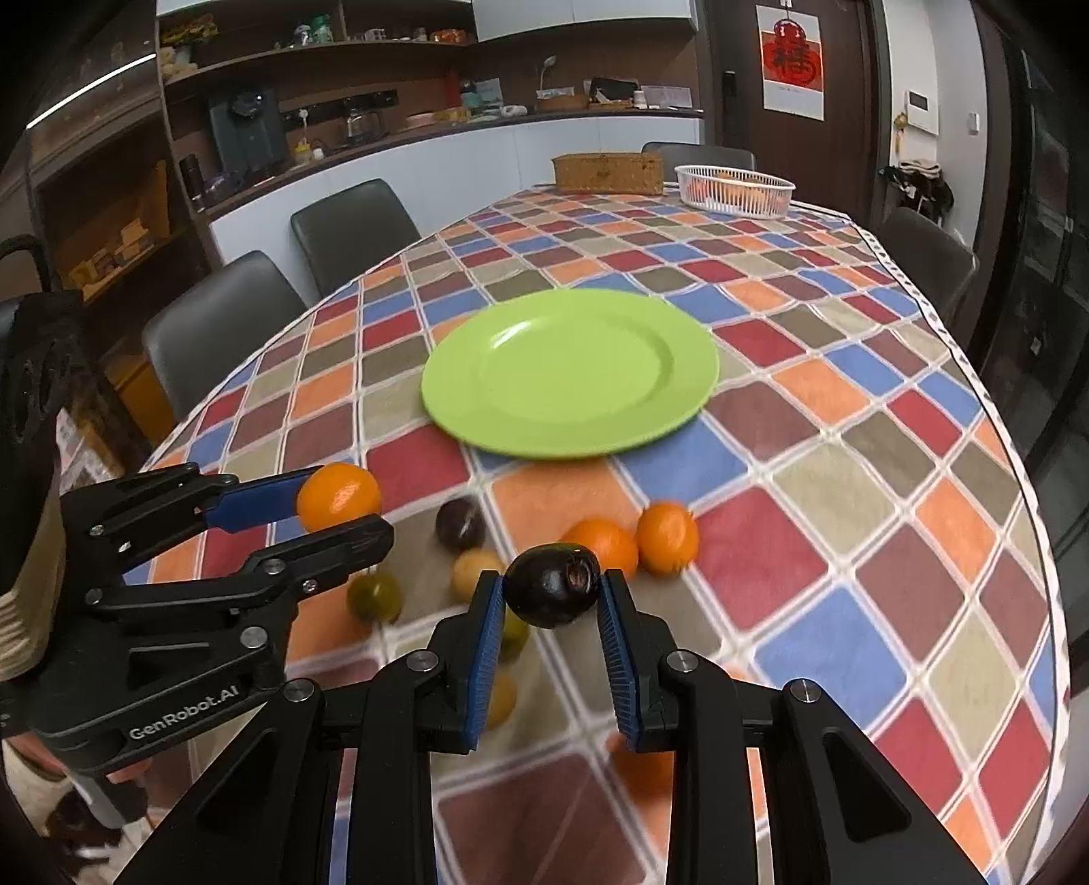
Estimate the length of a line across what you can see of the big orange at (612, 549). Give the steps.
Physical span ≈ 3.1 cm
Endpoints: (577, 522), (636, 567)
Apparent span = √((636 − 577)² + (567 − 522)²) = 74 px
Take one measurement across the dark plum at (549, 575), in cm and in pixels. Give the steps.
Physical span ≈ 2.3 cm
Endpoints: (542, 545), (562, 624)
Apparent span = √((562 − 542)² + (624 − 545)²) = 81 px
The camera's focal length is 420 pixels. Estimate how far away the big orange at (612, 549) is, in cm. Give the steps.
Depth = focal length × physical span ÷ apparent span = 420 × 3.1 ÷ 74 = 17.6 cm
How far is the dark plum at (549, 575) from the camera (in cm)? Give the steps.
Depth = focal length × physical span ÷ apparent span = 420 × 2.3 ÷ 81 = 11.9 cm
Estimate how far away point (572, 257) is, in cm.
49.6
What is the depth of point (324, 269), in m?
0.887
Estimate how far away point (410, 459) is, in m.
0.268
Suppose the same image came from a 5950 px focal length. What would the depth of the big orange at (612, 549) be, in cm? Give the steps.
Depth = focal length × physical span ÷ apparent span = 5950 × 3.1 ÷ 74 = 249.3 cm
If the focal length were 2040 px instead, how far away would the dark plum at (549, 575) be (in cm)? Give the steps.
Depth = focal length × physical span ÷ apparent span = 2040 × 2.3 ÷ 81 = 57.9 cm
